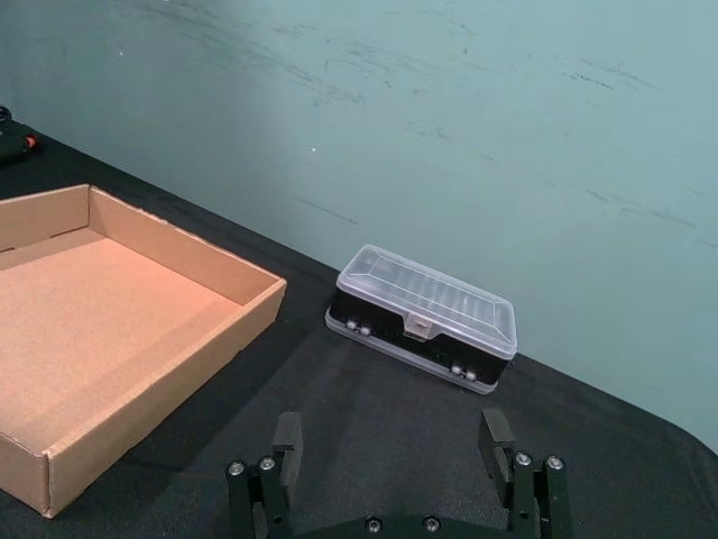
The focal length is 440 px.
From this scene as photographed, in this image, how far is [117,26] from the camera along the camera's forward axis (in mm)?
768

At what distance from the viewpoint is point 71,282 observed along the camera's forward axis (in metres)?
0.321

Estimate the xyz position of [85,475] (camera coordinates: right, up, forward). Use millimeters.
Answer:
(-123, -93, 198)

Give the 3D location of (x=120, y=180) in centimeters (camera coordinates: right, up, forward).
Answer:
(-26.7, 10.1, 49.2)

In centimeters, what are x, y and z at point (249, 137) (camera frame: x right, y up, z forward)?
(-18.6, 22.8, 75.4)

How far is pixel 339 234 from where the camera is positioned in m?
0.762

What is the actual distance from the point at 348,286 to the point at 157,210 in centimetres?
23.9

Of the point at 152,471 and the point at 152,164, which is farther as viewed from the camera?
the point at 152,164

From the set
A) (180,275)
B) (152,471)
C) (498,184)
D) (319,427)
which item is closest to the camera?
(152,471)

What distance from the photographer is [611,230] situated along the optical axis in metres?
0.612

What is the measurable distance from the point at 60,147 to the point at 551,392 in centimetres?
59.7

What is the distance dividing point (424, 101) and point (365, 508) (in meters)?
0.553

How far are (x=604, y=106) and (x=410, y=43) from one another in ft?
0.893

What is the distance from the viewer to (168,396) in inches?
9.46

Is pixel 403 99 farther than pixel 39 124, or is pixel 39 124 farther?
pixel 39 124

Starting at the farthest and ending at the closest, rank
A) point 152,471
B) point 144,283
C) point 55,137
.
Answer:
point 55,137
point 144,283
point 152,471

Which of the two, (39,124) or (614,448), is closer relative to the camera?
(614,448)

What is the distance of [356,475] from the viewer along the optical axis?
259 millimetres

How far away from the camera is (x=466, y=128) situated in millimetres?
631

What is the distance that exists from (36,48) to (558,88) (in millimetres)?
943

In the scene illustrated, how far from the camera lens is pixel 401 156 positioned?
26.69 inches

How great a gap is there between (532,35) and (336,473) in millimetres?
574

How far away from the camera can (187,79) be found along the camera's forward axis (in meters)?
0.755
